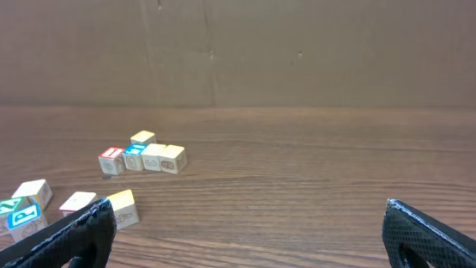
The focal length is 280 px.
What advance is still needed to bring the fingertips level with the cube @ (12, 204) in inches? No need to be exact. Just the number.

7

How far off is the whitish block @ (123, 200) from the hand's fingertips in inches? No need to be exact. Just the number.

12

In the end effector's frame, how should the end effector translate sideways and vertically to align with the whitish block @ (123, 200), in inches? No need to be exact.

left by 6 and down by 7

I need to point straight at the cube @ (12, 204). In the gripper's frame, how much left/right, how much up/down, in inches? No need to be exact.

left by 11 and down by 7

